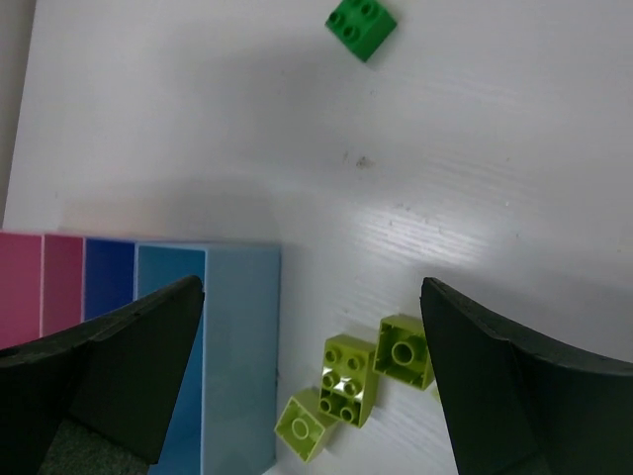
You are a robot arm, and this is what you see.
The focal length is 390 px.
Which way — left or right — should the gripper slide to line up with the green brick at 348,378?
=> right
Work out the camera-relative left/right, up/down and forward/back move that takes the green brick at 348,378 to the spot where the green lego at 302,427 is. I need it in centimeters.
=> 3.0 left, then 4.0 down, then 1.8 forward
